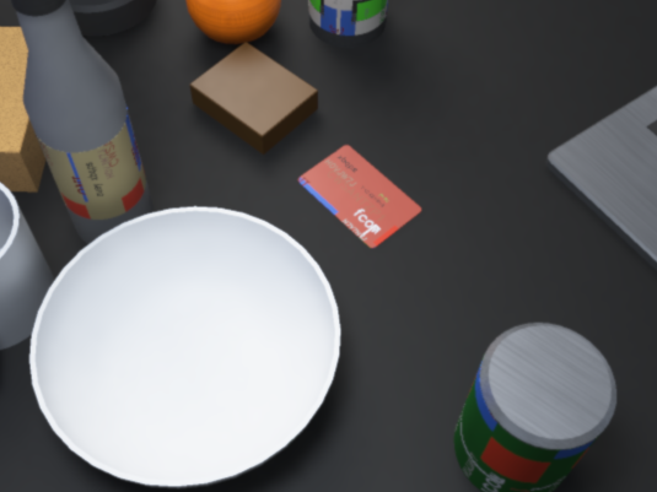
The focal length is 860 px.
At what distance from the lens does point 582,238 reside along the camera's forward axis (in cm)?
64.6

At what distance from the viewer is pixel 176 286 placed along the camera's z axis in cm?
60.7

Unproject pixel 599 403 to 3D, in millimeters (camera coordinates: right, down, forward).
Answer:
(145, 84, 458)

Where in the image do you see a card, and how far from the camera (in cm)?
(359, 195), 66.2 cm

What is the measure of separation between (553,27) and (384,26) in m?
0.15

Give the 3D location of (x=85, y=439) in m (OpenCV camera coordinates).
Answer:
(-0.149, 0.119, 0.524)

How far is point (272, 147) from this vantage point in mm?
686

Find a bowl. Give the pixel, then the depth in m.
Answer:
(184, 347), 0.587 m

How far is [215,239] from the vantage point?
0.60 meters

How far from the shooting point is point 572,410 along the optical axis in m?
0.46

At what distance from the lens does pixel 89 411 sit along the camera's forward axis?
546 millimetres

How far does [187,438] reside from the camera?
0.55m

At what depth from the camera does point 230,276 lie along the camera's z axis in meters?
0.61
